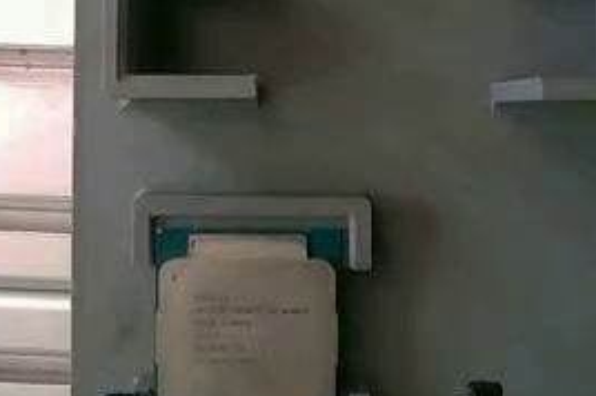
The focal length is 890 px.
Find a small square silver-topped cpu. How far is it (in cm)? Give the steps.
Location: (245, 337)
Opposite edges: (156, 337), (336, 337)
Apparent size = 336 - 156 = 180 px
Actual size ≈ 4.3 cm
Depth = focal length × actual size / apparent size = 890 × 4.3 / 180 = 21.3 cm
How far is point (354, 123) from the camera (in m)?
0.227
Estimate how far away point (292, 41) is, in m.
0.228
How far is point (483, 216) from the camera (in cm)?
22.6
